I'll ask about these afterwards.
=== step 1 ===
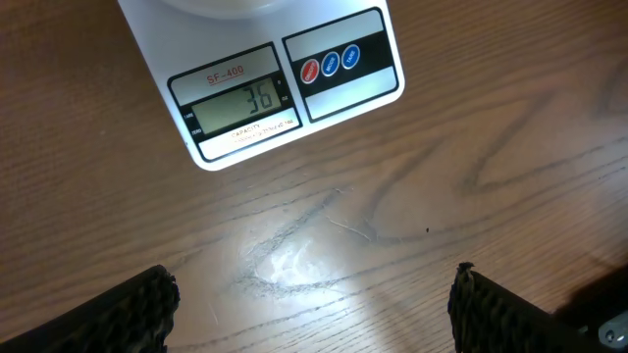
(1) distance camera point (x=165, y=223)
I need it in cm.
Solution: 21.7 cm
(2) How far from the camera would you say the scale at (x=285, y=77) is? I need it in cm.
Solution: 19.9 cm
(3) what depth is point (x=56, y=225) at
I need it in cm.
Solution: 20.3 cm
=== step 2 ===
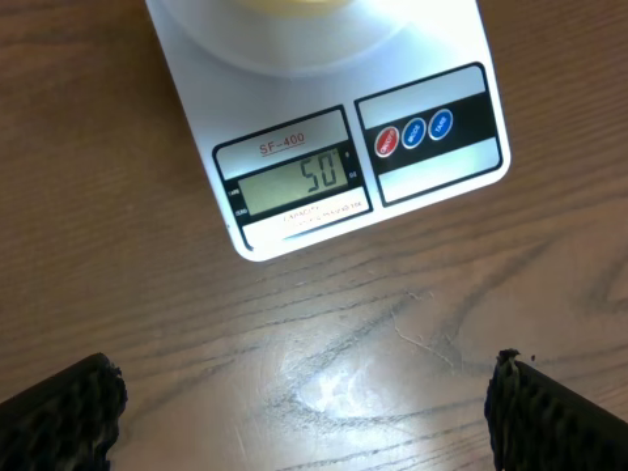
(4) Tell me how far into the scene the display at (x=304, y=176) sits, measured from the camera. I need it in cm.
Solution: 21.0 cm
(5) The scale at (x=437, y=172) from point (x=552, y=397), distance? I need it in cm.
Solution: 15.2 cm
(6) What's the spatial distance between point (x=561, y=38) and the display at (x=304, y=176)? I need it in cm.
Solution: 16.4 cm
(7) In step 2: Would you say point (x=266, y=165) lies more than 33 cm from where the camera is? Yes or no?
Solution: no
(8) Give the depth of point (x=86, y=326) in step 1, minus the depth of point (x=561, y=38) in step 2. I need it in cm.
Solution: -16.8 cm
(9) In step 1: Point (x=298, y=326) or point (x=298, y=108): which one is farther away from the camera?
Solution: point (x=298, y=326)
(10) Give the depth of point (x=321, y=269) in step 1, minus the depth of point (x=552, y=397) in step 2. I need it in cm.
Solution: 16.4 cm
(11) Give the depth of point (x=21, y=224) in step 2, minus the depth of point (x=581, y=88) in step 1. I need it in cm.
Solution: -4.9 cm
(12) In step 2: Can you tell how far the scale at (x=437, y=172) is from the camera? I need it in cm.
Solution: 21.8 cm
